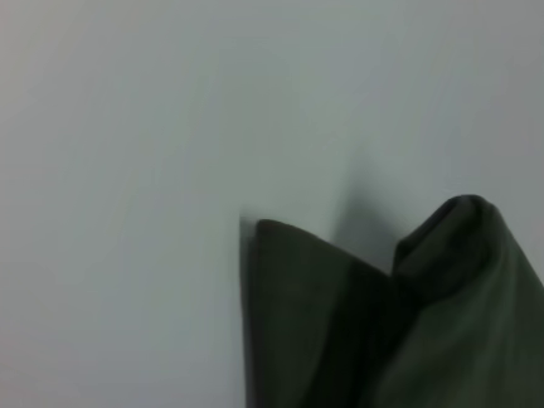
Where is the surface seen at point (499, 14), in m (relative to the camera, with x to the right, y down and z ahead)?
(0.114, -0.095, 0.403)

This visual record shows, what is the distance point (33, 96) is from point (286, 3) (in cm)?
11.4

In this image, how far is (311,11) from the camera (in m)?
0.267

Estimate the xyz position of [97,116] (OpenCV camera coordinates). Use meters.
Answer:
(-0.041, -0.021, 0.181)

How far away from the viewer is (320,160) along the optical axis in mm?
246

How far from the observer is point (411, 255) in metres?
0.238

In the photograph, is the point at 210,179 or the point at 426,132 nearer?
the point at 210,179

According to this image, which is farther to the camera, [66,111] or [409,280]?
[409,280]

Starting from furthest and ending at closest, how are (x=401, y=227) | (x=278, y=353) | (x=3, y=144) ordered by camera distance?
(x=401, y=227) → (x=278, y=353) → (x=3, y=144)

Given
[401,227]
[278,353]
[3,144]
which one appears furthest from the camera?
[401,227]

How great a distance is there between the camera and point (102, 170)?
17.7cm

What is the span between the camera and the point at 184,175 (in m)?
0.198

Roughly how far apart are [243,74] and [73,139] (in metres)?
0.070

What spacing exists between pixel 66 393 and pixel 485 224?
13.5 cm

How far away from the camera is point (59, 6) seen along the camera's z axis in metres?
0.181

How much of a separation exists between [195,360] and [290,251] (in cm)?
4.6

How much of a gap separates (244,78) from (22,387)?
0.383 ft

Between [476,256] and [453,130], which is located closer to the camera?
[476,256]

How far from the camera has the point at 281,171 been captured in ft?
0.751

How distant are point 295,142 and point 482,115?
145 mm

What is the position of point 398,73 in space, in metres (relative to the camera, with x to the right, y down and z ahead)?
(0.048, -0.050, 0.301)

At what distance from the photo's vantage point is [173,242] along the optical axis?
188 mm

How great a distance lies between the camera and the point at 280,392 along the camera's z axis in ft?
0.651
